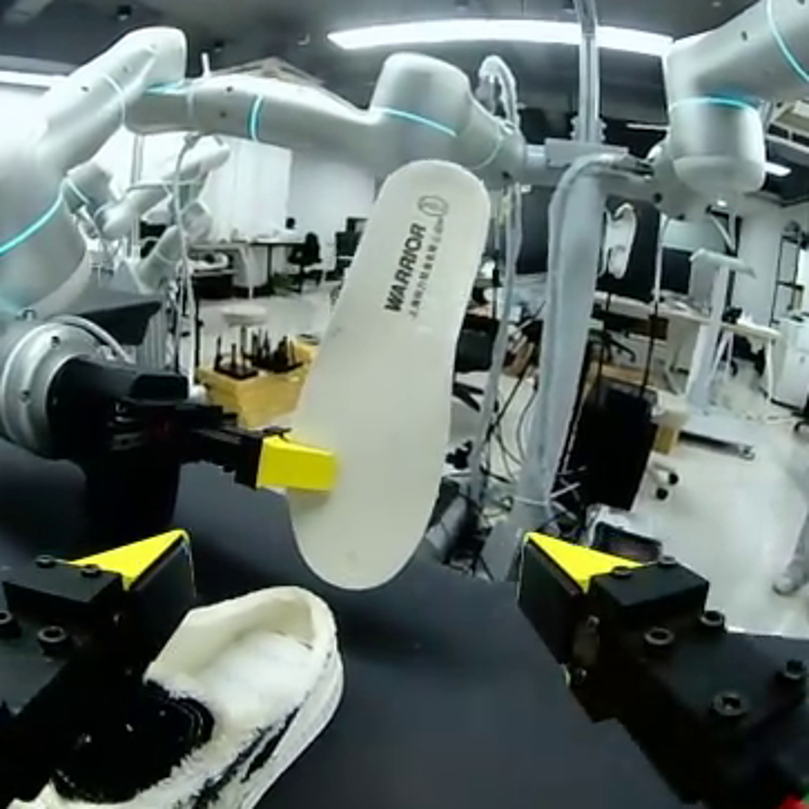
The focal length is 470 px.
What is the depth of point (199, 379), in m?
2.359
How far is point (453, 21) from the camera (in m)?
2.463
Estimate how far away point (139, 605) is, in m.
0.077
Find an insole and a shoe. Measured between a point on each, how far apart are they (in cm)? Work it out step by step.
Insole: at (386, 373), depth ≈ 24.9 cm
Shoe: at (199, 734), depth ≈ 10.4 cm
Offset across the image ≈ 12.5 cm
Depth offset = 24.9 − 10.4 = 14.5 cm
Total distance = √(offset across the image² + depth offset²) = √(12.5² + 14.5²) = 19.1 cm
